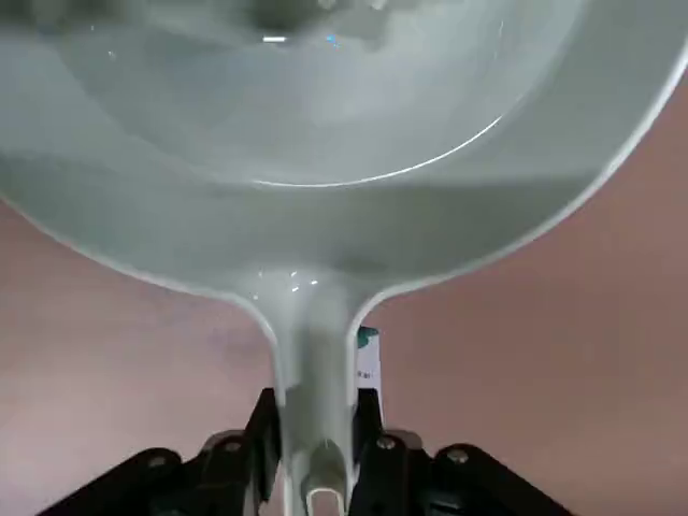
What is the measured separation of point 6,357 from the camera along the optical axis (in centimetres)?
24.4

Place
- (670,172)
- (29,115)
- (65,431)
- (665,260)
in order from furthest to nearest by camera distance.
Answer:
(65,431) > (665,260) > (670,172) > (29,115)

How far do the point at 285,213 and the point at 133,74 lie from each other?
7.9 cm

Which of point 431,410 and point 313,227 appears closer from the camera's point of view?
point 313,227

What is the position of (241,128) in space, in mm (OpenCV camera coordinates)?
(-43, -54, 170)

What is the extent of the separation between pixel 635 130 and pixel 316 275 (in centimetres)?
11.0

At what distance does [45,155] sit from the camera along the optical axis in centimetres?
13.8

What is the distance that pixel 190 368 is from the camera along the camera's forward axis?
25.5cm

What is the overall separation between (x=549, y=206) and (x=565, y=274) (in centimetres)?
11.7

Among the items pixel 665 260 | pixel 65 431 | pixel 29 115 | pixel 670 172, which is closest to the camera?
pixel 29 115

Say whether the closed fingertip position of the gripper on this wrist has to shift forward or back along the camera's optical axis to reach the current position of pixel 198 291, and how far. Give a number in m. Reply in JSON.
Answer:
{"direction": "back", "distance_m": 0.022}

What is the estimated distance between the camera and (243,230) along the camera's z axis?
15.7 cm

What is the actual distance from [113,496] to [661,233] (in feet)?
0.864

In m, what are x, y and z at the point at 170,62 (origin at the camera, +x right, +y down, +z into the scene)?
(-0.069, -0.077, 0.162)

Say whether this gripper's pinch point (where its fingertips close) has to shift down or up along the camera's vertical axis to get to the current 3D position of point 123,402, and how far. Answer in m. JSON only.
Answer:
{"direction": "down", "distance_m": 0.039}

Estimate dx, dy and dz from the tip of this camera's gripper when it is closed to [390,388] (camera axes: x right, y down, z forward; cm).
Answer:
(3.9, 3.1, 12.0)

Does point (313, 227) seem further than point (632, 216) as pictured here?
No

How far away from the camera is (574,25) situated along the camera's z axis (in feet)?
0.475

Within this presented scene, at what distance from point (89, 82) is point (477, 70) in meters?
0.149

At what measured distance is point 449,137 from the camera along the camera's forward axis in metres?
0.169

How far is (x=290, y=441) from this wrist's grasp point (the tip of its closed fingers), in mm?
25

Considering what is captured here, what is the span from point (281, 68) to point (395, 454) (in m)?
0.145

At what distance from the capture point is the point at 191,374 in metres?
0.258

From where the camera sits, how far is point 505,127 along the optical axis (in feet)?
0.525

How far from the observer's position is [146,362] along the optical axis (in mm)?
251

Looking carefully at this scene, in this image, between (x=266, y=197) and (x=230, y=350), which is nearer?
(x=266, y=197)

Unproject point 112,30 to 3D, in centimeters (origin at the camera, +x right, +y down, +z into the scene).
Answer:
(-8.7, -8.6, 15.4)
